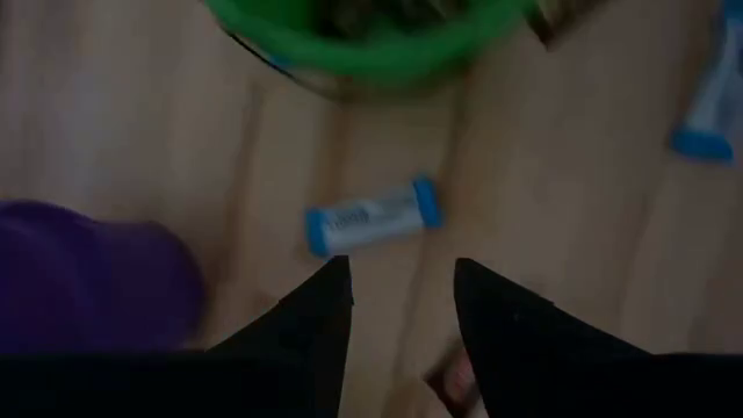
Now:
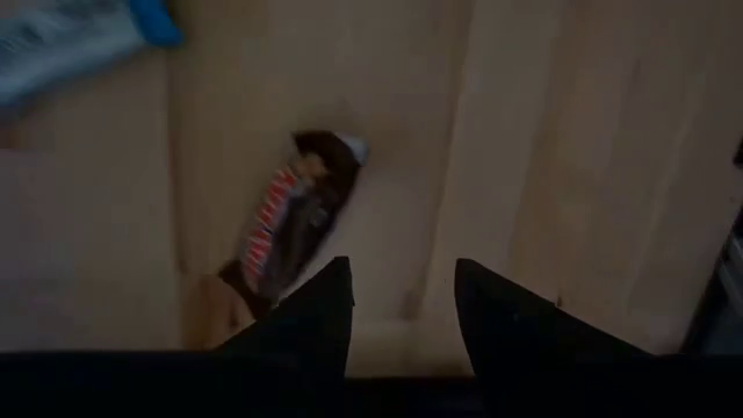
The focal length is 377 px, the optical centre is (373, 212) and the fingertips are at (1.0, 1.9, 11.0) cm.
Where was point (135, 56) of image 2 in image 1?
[413, 233]
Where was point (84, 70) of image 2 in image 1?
[383, 236]
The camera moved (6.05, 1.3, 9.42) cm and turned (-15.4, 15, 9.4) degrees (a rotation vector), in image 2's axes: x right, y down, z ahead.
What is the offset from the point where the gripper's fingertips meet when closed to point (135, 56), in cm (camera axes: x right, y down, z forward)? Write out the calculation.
In image 1: (413, 233)
Lens distortion: small
Corrected for the turn = (413, 233) rotated by (15.4, -15, -9.4) degrees = (308, 131)
Parallax in x = 308 - 135 = 173 px
Pixels from centre = 308 - 373 = -65 px
Depth = (focal length * move right - pixels from centre * move ahead) / parallax = (377 * 6.05 - (-65) * 9.42) / 173 = (2280.85 - (-612.3)) / 173 = 2893.15 / 173 = 16.7 cm
Right of the camera: about -10.7 cm
Down from the camera: about -7.0 cm
From the fingertips = (right, down, depth) - fingertips = (-10.7, -7.0, 16.7) - (1.0, 1.9, 11.0) = (-11.7, -8.9, 5.7) cm
Between the fingers? no
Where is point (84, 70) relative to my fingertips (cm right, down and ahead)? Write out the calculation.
In image 1: (383, 236)
Lens distortion: small
Corrected for the turn = (383, 236) rotated by (15.4, -15, -9.4) degrees = (277, 139)
Parallax in x = 277 - 84 = 193 px
Pixels from centre = 277 - 373 = -96 px
Depth = (focal length * move right - pixels from centre * move ahead) / parallax = (377 * 6.05 - (-96) * 9.42) / 193 = (2280.85 - (-904.32)) / 193 = 3185.17 / 193 = 16.5 cm
Right of the camera: about -12.9 cm
Down from the camera: about -6.3 cm
From the fingertips = (right, down, depth) - fingertips = (-12.9, -6.3, 16.5) - (1.0, 1.9, 11.0) = (-13.9, -8.2, 5.5) cm
Between the fingers? no
